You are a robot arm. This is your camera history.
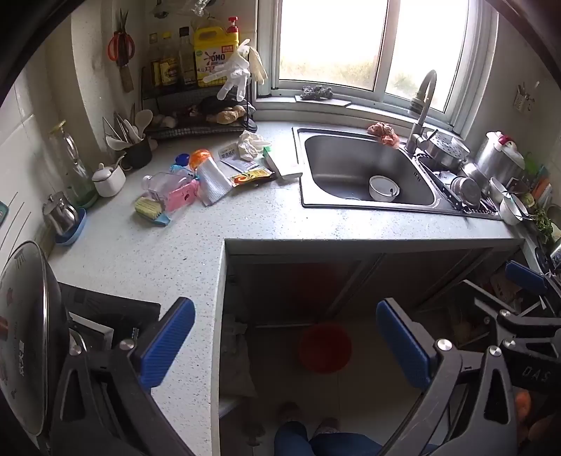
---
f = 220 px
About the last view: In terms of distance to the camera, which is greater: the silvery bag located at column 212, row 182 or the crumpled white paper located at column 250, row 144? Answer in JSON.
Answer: {"value": "crumpled white paper"}
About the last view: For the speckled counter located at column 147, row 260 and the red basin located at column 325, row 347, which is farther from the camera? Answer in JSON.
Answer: {"value": "red basin"}
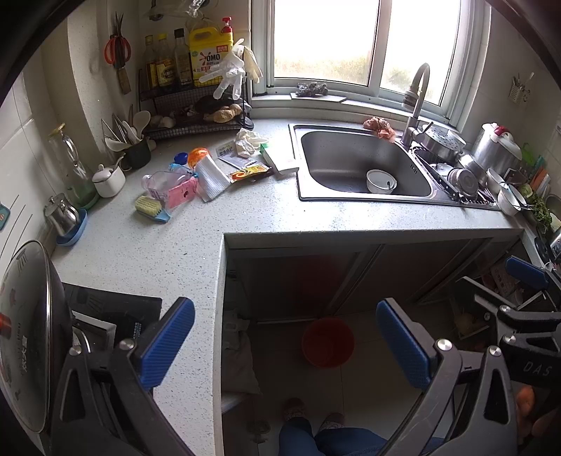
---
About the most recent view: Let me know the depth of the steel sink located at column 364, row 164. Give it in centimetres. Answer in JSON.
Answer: {"value_cm": 78.9}
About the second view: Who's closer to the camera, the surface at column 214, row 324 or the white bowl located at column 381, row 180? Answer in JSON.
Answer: {"value": "surface at column 214, row 324"}
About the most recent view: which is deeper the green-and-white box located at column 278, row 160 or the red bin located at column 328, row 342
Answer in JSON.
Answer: {"value": "red bin"}
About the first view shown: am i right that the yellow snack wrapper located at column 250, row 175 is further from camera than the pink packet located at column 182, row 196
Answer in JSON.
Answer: {"value": true}
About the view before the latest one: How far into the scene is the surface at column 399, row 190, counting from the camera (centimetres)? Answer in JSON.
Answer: {"value_cm": 70.4}
